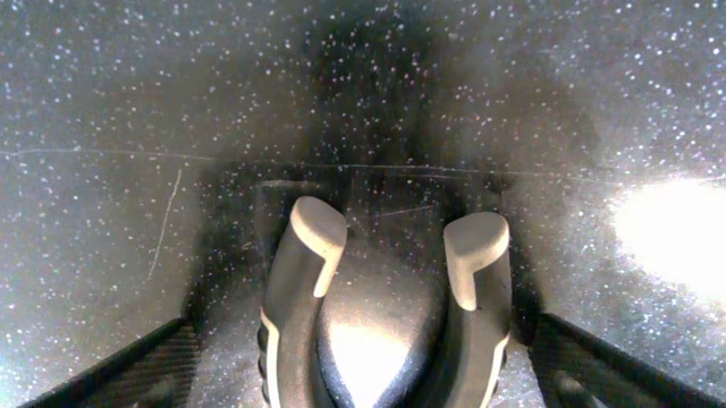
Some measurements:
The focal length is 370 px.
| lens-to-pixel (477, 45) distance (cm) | 7 |
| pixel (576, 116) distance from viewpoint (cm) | 8 |
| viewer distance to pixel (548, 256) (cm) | 9 |
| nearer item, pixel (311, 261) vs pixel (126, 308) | pixel (311, 261) |
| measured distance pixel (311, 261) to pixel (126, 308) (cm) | 6 |
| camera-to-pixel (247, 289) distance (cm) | 9 |
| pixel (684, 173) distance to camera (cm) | 8 |
